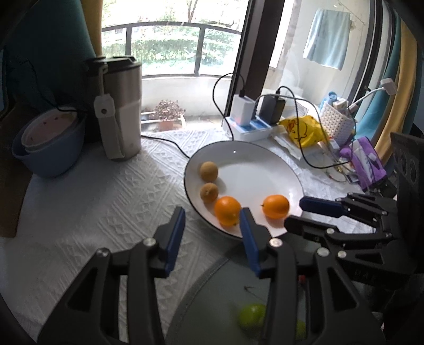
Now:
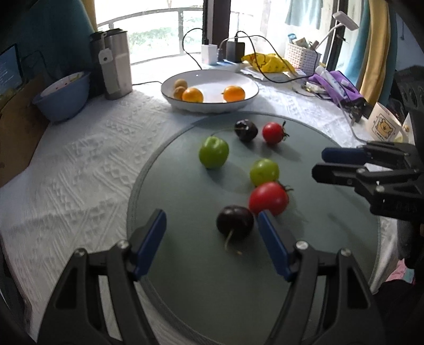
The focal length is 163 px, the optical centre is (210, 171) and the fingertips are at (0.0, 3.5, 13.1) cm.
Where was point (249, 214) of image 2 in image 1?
out of view
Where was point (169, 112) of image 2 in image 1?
[194, 221]
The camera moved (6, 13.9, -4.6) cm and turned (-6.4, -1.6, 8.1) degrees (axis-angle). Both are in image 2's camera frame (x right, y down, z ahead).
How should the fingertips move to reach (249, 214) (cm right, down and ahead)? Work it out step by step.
Same point in image 1: out of view, so can't triangulate
Estimated depth ≈ 11.7 cm
Right of the camera ≈ 2.9 cm
Down from the camera ≈ 3.3 cm
Offset = (right, down, depth) - fingertips = (2.9, 3.3, 11.7) - (0.0, 3.5, 13.1) = (2.9, -0.2, -1.4) cm
If I closed now, would that point be between the fingertips? maybe
